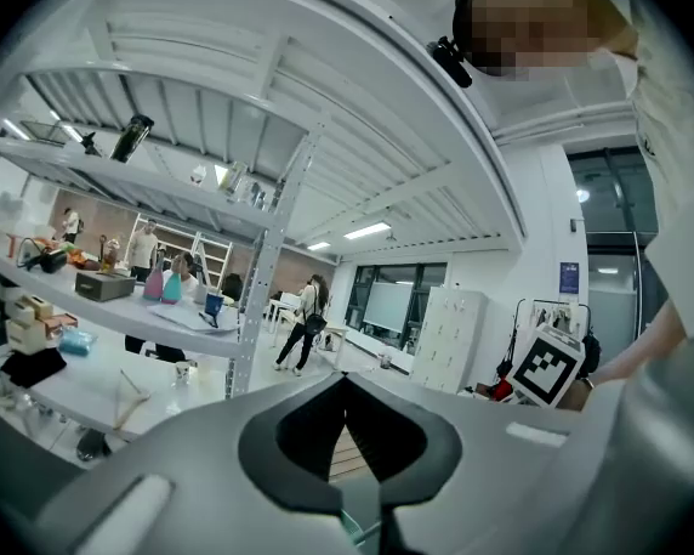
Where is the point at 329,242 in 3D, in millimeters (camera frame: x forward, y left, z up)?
(4851, 469, 945)

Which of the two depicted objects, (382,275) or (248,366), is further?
(382,275)

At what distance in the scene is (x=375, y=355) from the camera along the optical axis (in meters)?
4.411

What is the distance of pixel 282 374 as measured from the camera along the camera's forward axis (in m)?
2.292

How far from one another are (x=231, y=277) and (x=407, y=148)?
5.332 m

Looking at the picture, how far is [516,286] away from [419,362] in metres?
2.051

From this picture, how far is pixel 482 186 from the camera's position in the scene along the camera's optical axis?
4.889ft

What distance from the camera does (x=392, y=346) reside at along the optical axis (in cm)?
415.3

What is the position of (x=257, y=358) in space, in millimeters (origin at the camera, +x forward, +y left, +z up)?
(2528, 1382, -1255)

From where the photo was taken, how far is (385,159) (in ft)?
6.203

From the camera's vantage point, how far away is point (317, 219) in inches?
159.50

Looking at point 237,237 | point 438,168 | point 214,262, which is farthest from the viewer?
point 214,262

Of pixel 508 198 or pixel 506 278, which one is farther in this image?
pixel 506 278

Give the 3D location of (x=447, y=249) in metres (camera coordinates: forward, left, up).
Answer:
(3.470, -2.039, 0.580)

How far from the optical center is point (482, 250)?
2925 millimetres

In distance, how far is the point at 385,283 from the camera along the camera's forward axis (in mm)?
5091

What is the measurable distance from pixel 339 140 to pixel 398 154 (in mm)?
667

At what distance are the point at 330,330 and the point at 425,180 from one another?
2522 mm

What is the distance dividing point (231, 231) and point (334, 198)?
2321mm

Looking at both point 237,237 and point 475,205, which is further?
point 475,205

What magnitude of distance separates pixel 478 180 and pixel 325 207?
262.6 cm

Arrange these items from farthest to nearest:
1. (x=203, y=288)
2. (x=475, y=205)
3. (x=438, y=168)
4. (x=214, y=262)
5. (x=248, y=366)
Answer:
(x=214, y=262) > (x=475, y=205) > (x=438, y=168) > (x=203, y=288) > (x=248, y=366)

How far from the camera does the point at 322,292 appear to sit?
255.2cm
